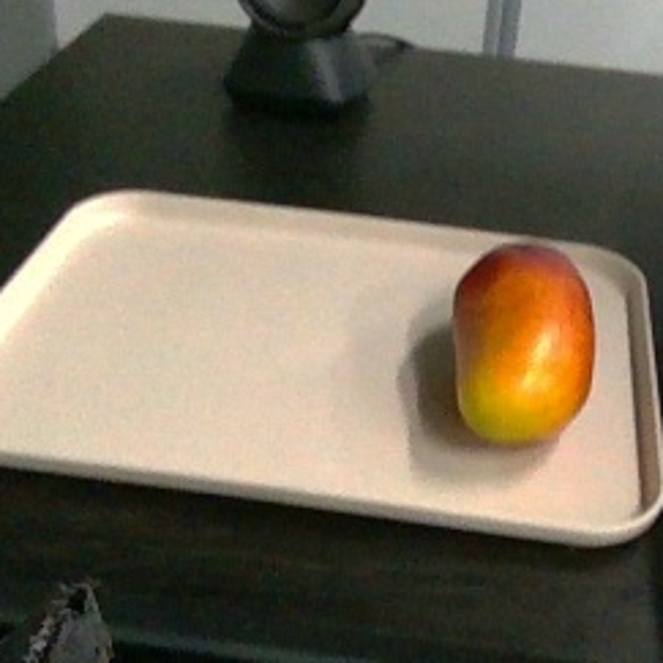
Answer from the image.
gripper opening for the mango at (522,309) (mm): 57
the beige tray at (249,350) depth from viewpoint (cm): 49.9
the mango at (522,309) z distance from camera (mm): 445
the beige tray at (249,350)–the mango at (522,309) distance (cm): 13.3
